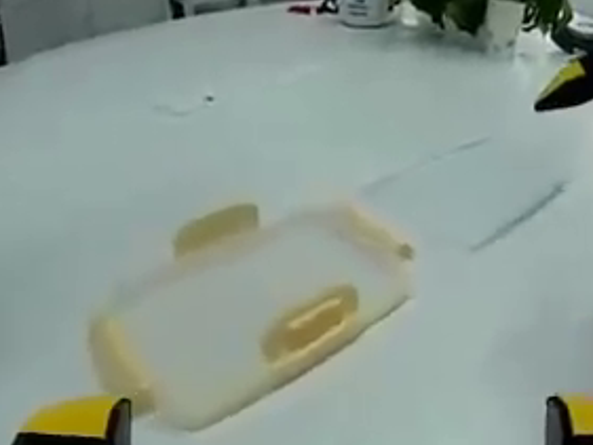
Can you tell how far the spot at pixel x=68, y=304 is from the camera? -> 260 millimetres from the camera.
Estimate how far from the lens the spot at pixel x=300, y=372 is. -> Roughly 221 millimetres from the viewpoint.
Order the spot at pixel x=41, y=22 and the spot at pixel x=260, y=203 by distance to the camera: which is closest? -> The spot at pixel x=260, y=203 is closer to the camera.
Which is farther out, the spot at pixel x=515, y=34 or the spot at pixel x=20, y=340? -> The spot at pixel x=515, y=34, by depth.
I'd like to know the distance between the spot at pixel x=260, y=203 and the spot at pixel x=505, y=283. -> 190 millimetres
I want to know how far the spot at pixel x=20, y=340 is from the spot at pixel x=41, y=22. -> Estimated: 927 millimetres.
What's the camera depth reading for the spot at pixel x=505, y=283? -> Approximately 268 millimetres.
